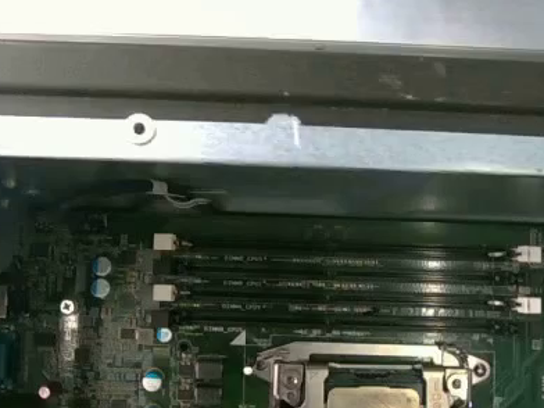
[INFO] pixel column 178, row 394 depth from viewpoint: 224 mm.
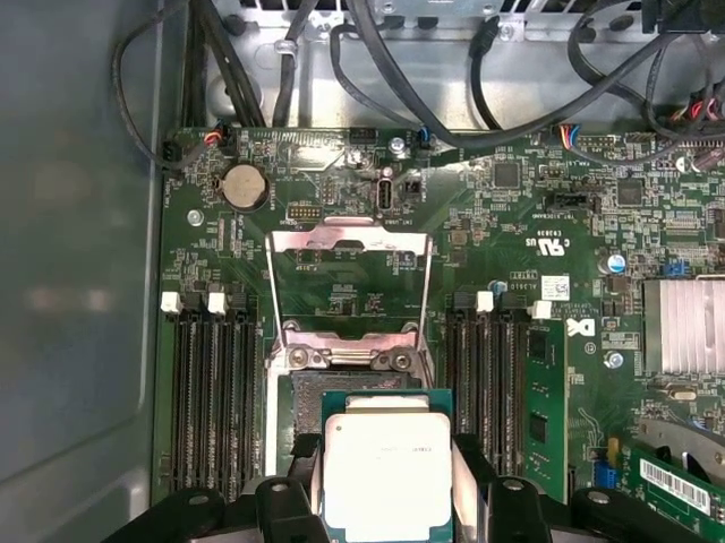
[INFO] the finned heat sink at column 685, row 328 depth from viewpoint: 191 mm.
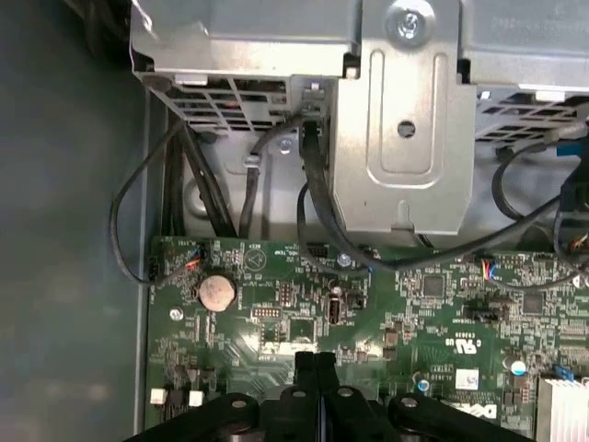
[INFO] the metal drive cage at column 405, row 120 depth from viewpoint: 125 mm.
